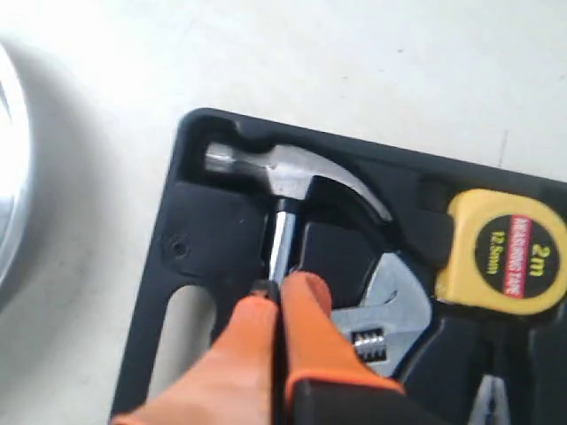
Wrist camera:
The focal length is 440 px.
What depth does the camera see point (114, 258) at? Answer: approx. 22.7 cm
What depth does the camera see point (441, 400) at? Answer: approx. 20.6 cm
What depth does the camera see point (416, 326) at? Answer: approx. 20.8 cm
